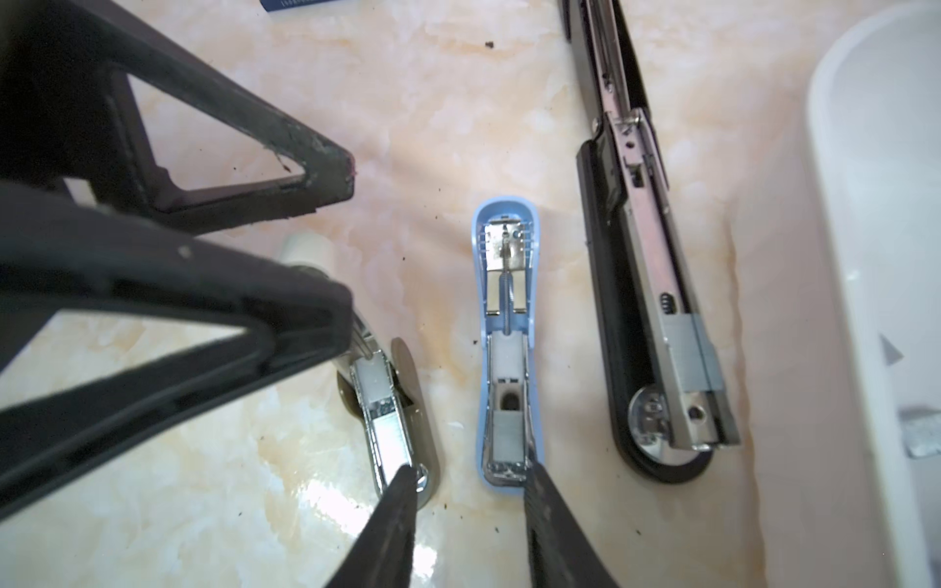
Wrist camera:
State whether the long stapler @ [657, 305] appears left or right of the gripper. Right.
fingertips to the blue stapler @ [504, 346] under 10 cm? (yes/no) Yes.
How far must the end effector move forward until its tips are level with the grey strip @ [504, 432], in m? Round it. 0.03 m.
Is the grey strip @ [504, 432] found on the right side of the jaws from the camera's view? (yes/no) Yes.
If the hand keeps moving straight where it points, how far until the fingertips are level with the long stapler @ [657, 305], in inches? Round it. 2 in.
